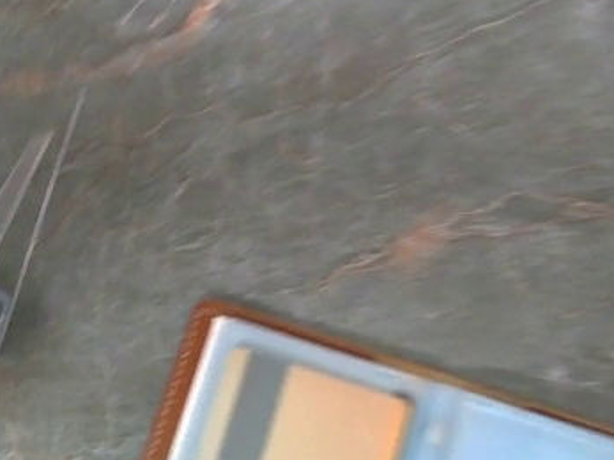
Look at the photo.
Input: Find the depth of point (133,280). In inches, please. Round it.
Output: Estimated at 9 in.
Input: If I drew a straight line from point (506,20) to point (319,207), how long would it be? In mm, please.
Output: Close to 78 mm.
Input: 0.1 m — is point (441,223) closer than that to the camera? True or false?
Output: false
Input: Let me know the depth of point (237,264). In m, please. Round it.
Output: 0.21 m from the camera.
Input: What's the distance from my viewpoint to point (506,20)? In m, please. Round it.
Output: The camera is 0.20 m from point (506,20).
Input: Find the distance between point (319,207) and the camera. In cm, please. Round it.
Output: Depth: 21 cm.
